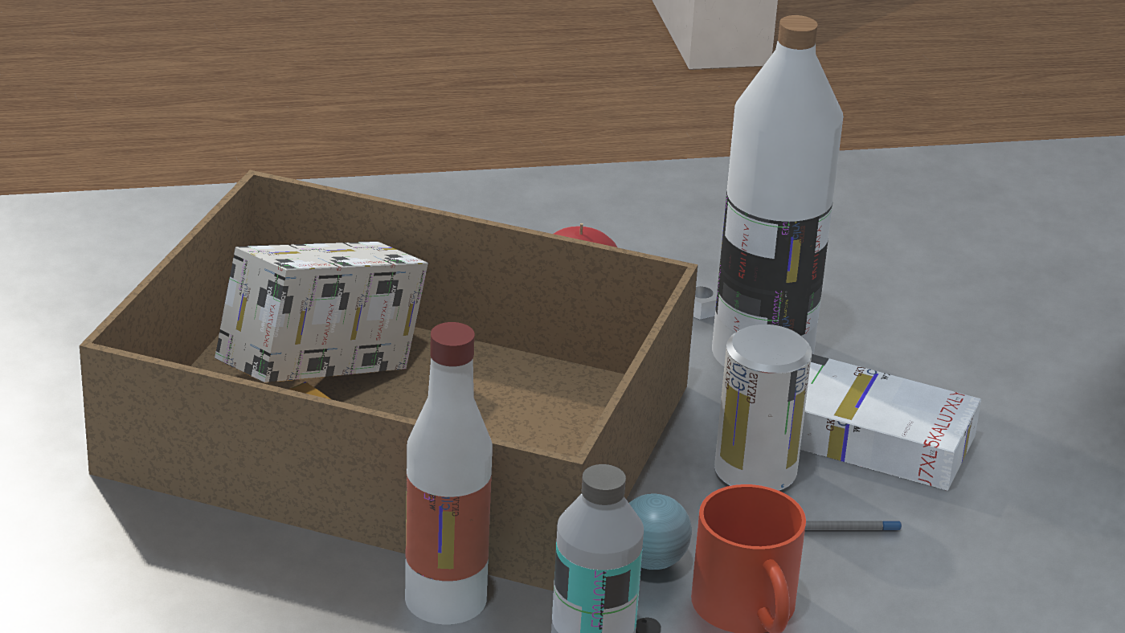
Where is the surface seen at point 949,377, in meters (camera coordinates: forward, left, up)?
(2.005, -0.331, -0.053)

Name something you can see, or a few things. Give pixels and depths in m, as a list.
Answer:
- ball (662, 530): 1.729 m

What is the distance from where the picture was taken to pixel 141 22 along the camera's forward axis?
461.3 cm

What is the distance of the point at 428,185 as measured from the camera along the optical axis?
2249 mm

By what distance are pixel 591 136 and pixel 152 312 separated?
2484 mm

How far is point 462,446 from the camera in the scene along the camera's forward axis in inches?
63.91

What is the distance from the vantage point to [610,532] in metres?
1.62

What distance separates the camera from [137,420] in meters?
1.79

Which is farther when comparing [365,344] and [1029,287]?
[1029,287]

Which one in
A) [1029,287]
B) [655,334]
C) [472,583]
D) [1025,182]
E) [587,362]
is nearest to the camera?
[472,583]

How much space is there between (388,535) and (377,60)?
2.85 metres

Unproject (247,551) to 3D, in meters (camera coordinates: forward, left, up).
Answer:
(1.760, 0.237, -0.176)

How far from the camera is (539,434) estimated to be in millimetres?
1901

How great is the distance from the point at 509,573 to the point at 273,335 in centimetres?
27.1

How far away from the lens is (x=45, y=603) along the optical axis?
169.8 cm

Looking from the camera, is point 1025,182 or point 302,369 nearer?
point 302,369

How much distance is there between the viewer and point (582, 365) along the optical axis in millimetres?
1990

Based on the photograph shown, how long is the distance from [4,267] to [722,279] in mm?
641
